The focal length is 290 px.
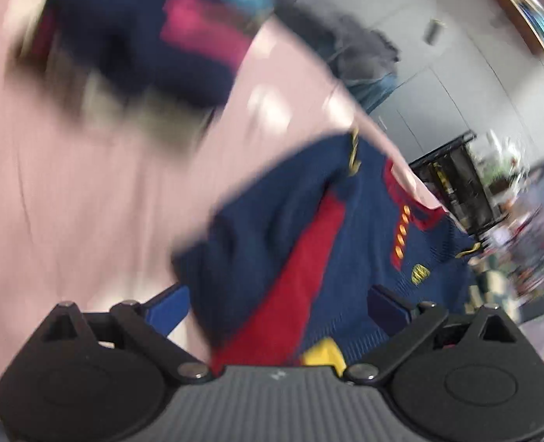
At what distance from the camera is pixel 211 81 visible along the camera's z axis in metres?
0.221

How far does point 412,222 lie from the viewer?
1.579 feet

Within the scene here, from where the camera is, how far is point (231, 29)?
0.240 meters

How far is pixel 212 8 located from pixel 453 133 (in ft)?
4.982

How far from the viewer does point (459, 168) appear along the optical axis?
0.944 meters

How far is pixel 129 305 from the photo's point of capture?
9.0 centimetres

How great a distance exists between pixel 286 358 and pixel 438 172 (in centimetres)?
106.7

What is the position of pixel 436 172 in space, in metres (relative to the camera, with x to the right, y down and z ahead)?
(0.647, -0.191, 1.007)

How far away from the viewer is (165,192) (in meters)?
0.230

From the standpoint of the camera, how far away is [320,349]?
0.223 meters

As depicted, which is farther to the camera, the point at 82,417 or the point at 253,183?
the point at 253,183

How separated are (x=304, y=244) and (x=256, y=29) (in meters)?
0.243

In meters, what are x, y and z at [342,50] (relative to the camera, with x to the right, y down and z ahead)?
(0.226, -0.552, 0.806)

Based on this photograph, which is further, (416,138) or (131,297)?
(416,138)

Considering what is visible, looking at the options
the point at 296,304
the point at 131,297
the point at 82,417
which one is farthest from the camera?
the point at 296,304

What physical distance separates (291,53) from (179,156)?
40.2cm

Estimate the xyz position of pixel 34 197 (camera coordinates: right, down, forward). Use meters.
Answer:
(-0.166, -0.016, 0.151)

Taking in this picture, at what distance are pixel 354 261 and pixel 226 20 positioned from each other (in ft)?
0.964

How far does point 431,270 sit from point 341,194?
0.232 meters

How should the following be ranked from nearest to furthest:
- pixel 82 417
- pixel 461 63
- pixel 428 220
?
1. pixel 82 417
2. pixel 428 220
3. pixel 461 63

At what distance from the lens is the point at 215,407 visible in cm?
5.0

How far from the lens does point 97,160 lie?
0.644ft

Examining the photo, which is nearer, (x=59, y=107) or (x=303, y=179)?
(x=59, y=107)
